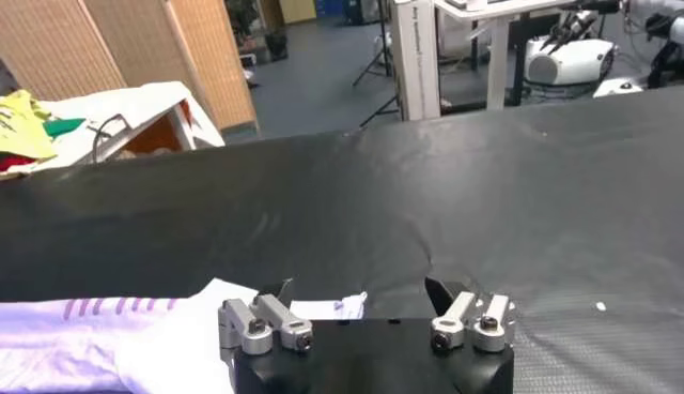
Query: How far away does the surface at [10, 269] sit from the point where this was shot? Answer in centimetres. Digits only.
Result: 45
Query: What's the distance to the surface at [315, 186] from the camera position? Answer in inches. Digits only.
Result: 18
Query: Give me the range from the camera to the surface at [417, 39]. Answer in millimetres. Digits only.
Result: 1132
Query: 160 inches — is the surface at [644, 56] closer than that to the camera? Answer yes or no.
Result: yes
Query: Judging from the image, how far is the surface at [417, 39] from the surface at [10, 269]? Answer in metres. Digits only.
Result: 1.14
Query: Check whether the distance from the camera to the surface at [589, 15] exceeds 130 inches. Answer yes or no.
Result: no
